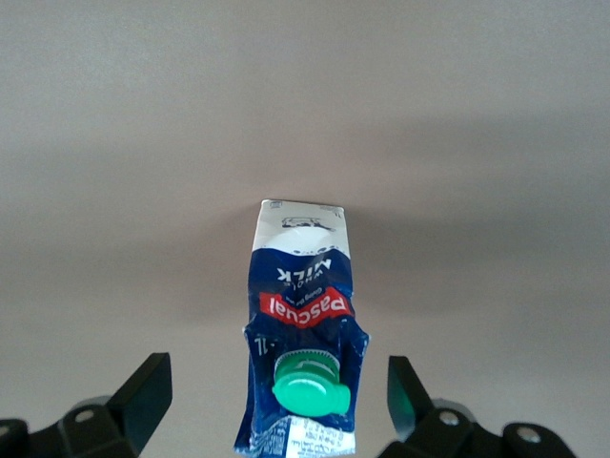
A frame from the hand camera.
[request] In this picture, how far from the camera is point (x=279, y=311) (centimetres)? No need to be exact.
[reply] Point (x=279, y=311) sits about 18 centimetres away.
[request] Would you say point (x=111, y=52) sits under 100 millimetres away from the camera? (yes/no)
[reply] No.
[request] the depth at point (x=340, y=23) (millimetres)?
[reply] That's 278 millimetres.
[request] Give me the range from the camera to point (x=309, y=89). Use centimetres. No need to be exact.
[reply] Its depth is about 30 centimetres.
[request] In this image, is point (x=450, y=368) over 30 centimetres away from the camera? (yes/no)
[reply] Yes.
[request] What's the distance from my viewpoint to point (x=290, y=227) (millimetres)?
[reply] Looks like 259 millimetres.
